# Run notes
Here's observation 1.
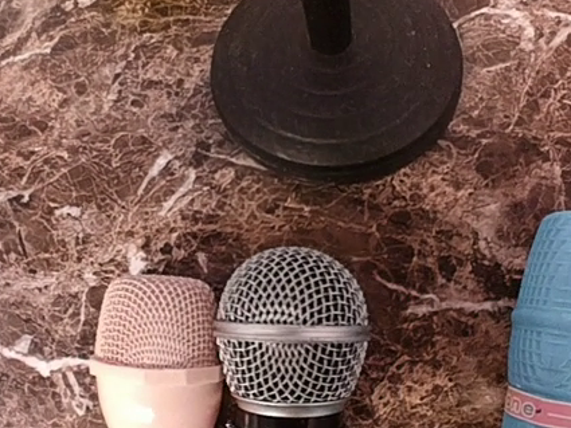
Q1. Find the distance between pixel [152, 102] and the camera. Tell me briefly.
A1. Looks like 20.8 centimeters.

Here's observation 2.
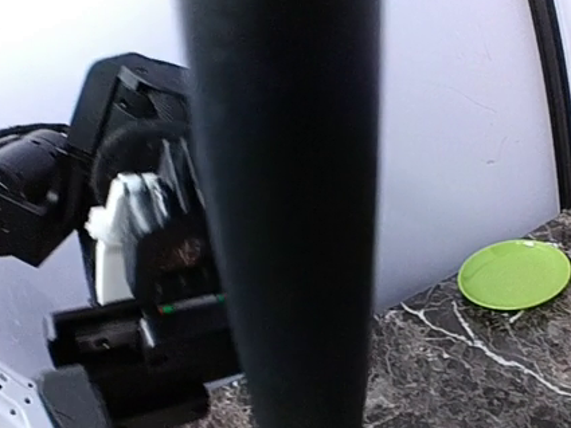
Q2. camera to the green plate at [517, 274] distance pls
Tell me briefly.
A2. About 54.2 centimeters from the camera.

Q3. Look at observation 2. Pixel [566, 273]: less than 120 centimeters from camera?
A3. Yes

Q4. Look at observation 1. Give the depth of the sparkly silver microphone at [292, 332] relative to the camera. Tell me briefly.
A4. About 12.8 centimeters from the camera.

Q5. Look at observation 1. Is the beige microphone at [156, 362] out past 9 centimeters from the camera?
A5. Yes

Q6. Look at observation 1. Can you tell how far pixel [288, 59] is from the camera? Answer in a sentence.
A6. It's about 18.1 centimeters away.

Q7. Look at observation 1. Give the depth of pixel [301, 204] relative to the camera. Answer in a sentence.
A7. It's 18.3 centimeters away.

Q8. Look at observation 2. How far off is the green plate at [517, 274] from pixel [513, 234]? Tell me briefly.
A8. approx 16.2 centimeters

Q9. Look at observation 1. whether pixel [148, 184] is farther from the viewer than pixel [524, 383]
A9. Yes

